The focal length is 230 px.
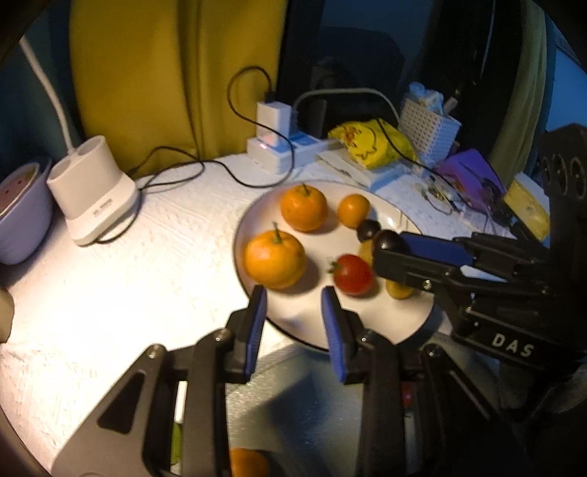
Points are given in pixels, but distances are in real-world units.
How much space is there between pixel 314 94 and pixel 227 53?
0.450 feet

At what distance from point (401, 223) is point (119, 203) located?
30.8 cm

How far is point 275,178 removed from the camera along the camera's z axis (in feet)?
0.931

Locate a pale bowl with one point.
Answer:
(22,213)

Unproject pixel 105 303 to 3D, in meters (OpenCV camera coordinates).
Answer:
(-0.158, 0.057, 0.135)

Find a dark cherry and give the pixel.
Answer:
(368,229)

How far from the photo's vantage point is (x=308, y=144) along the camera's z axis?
307 mm

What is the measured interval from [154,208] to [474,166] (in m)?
0.570

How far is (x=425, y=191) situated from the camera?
0.314m

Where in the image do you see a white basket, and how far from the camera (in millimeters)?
(429, 132), 324 millimeters

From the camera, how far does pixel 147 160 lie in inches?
9.95

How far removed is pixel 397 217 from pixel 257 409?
218 mm

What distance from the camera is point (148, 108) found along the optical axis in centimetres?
19.6

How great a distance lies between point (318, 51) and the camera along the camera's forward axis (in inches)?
11.61

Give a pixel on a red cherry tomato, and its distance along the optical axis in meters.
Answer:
(352, 274), 0.159 meters

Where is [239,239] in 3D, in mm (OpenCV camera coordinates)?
(-41, 2, 170)

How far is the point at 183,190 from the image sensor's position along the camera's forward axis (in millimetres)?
248

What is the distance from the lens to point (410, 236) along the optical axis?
0.472ft

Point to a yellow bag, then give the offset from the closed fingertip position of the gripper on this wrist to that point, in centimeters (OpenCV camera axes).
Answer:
[370, 145], offset (10.8, -16.1, 14.7)

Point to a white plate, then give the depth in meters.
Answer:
(293, 315), 0.154 meters

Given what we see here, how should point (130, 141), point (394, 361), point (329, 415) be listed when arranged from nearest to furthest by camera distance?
point (394, 361)
point (329, 415)
point (130, 141)

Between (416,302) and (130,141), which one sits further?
(130,141)
